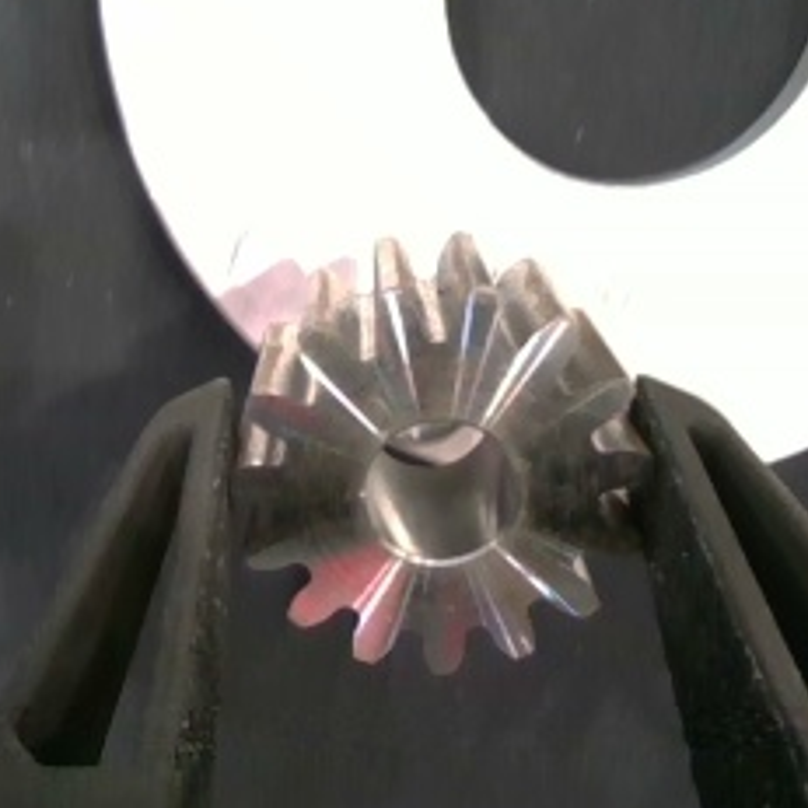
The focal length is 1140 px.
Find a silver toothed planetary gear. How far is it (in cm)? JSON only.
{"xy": [442, 456], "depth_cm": 11.5}
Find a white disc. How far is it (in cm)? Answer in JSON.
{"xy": [785, 278], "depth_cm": 15.6}
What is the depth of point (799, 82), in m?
0.148
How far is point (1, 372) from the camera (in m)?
0.168
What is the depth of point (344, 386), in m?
0.112
